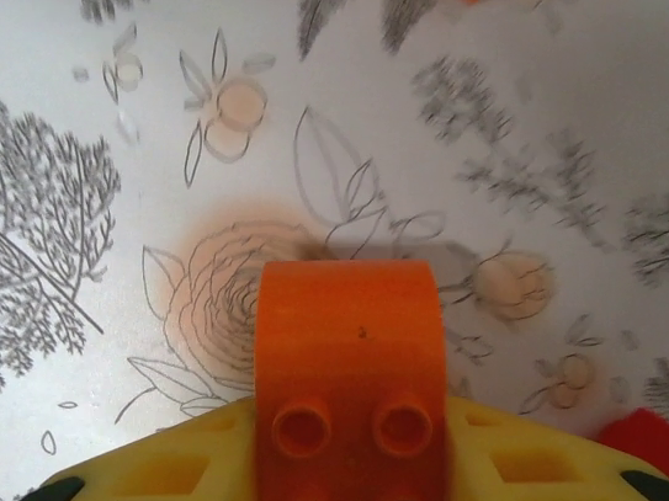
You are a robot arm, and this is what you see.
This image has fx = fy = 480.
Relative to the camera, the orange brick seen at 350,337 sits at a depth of 0.08 m.
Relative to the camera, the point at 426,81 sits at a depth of 0.10 m.
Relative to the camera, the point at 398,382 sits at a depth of 0.08 m.
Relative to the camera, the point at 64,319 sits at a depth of 0.11 m.
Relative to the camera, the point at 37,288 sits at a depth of 0.10 m.
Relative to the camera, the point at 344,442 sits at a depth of 0.08 m.
